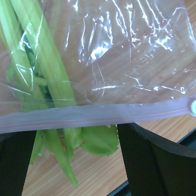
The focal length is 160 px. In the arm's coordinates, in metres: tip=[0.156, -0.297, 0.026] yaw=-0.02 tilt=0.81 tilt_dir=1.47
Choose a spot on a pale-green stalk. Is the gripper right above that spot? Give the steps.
Pale-green stalk: at (47, 69)
Where the gripper would land: (77, 121)
Offset right in the picture ≈ -0.027 m
Offset up in the picture ≈ 0.046 m
Picture right, in the arm's axes = (cos(yaw), sin(yaw)) = (cos(-0.02), sin(-0.02)) = (1.000, -0.020)
Picture up, in the arm's axes = (-sin(yaw), cos(yaw)) = (0.020, 1.000)
Move = offset right × picture right + offset up × picture up = -0.027 × (1.000, -0.020) + 0.046 × (0.020, 1.000) = (-0.026, 0.047) m
Target = tip + move = (0.156, -0.297) + (-0.026, 0.047) = (0.130, -0.250) m
Length of the move = √((-0.026)² + 0.047²) = 0.054 m
Lined up (within 0.02 m)? 0.054 ≥ 0.02, so no
